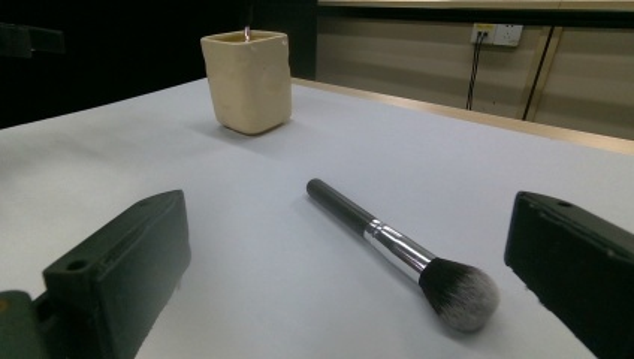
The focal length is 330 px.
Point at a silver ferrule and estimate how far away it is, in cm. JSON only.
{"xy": [408, 256], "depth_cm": 19.9}
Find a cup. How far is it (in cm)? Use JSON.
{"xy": [247, 69], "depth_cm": 35.4}
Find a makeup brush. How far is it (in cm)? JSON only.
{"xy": [458, 287], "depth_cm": 16.8}
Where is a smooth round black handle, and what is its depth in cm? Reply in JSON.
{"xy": [340, 205], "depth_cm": 24.9}
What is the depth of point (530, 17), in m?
1.017
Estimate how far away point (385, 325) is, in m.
0.177
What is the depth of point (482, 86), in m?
1.339
